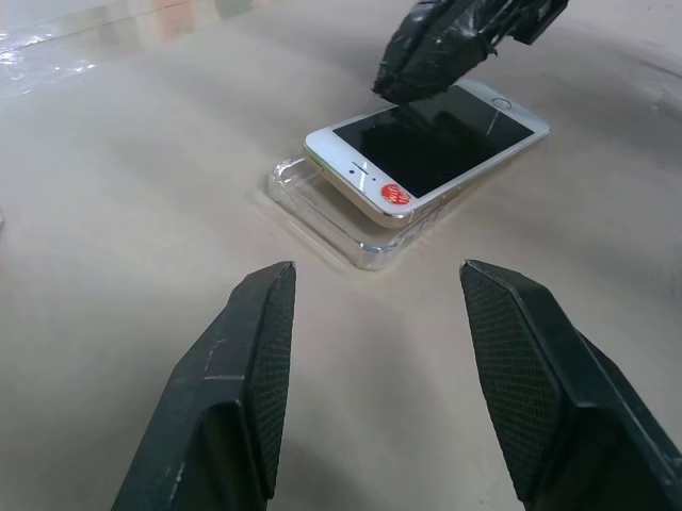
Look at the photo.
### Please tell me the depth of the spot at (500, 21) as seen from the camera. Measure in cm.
16.3 cm.

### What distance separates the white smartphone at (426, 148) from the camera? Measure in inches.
7.0 in.

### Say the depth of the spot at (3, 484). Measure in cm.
9.4 cm.

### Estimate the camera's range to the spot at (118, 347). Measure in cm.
12.0 cm.

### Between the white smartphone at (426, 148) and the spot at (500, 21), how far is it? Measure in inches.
2.2 in.

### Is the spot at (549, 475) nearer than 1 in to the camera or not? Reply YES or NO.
NO.

